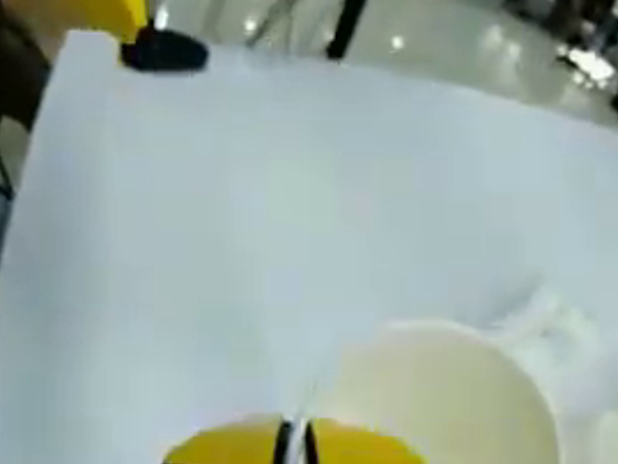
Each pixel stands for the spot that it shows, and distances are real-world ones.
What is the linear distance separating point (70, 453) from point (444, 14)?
4576 millimetres

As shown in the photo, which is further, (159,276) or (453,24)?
(453,24)

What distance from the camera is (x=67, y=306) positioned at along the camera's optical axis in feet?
0.907

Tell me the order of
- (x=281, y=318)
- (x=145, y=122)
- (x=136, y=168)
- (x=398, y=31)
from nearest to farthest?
(x=281, y=318) < (x=136, y=168) < (x=145, y=122) < (x=398, y=31)

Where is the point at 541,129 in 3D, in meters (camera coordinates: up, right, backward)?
(0.161, 0.378, -0.713)

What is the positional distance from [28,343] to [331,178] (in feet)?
0.976

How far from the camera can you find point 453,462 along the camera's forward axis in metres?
0.106

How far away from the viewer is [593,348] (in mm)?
317

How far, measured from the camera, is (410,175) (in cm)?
49.2

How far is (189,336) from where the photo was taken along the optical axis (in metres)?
0.293

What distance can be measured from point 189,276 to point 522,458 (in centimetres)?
26.0

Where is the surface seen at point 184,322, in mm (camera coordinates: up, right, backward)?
(-58, -78, -300)

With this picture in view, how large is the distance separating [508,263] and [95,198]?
375 mm

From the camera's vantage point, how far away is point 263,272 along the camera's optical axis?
349 millimetres

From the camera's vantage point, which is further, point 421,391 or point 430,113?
point 430,113

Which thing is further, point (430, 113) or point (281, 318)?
point (430, 113)

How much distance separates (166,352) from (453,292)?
239 mm

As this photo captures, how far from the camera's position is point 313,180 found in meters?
0.436

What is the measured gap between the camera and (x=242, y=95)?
498 mm

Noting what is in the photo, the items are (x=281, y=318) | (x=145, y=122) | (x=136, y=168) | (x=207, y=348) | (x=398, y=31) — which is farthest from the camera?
(x=398, y=31)

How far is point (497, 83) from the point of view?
10.695ft

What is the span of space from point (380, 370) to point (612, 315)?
45.9 centimetres

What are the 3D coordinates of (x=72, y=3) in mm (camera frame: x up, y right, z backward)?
(68, -71, -122)
